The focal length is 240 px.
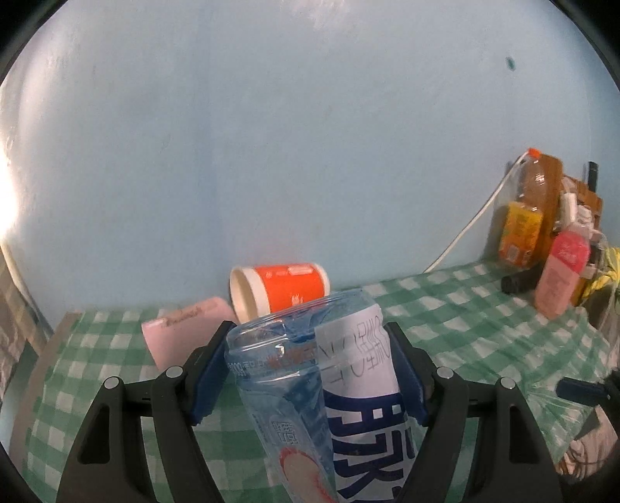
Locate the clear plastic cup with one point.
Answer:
[329, 391]

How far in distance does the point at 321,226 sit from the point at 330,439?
28.4cm

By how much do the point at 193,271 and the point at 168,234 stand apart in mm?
66

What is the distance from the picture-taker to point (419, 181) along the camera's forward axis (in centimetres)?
32.9

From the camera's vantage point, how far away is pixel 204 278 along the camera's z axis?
327 mm

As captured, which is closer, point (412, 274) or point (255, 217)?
point (255, 217)

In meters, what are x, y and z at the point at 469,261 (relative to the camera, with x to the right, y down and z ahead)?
(0.351, 0.003, 0.433)

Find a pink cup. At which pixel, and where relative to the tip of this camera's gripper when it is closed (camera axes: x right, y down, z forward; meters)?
[186, 332], offset (-0.117, 0.034, 0.069)

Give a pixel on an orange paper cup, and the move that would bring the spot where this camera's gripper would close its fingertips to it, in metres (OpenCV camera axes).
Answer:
[279, 290], offset (-0.032, -0.001, 0.135)

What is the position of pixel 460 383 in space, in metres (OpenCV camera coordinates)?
(0.054, 0.044, 0.063)

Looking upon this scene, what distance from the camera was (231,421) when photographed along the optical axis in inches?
7.09

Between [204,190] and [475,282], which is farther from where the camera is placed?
[475,282]

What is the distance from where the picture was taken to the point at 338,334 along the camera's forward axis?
0.268 ft

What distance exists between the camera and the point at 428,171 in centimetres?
32.3

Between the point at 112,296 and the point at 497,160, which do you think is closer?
the point at 112,296

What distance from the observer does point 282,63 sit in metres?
0.217

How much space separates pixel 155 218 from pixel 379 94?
0.348 m

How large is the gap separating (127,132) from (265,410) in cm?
33.9

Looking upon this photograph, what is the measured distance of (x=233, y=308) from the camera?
13.29 inches

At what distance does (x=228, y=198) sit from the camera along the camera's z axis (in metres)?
0.285
